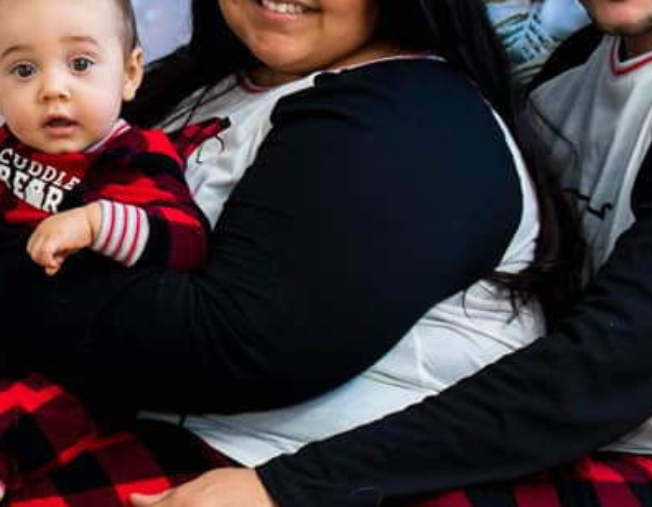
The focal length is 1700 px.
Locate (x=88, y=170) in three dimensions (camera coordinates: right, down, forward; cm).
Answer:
(-25, -9, 180)

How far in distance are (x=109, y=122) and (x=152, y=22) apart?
144cm

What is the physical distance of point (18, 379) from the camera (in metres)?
1.76

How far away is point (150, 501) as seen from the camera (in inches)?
67.3

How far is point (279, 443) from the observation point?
5.87 ft

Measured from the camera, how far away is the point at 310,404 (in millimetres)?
1783

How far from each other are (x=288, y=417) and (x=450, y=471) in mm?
182

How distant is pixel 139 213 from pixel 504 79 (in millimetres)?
475

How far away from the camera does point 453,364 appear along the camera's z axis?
182 centimetres

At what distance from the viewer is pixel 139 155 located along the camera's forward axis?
177 centimetres

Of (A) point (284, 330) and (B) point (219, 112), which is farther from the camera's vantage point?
(B) point (219, 112)

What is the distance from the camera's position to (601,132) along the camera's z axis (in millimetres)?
2050

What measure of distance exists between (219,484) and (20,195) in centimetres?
40

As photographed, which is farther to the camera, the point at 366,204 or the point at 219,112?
the point at 219,112

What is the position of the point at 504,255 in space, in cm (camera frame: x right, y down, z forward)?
(19, 0, 185)

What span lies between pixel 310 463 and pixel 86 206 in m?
0.34

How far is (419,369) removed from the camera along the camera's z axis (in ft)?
5.92

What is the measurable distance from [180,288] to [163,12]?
1598 millimetres

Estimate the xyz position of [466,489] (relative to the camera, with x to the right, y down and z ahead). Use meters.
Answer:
(0.14, 0.24, 1.74)

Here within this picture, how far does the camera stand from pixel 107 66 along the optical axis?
1.79 meters
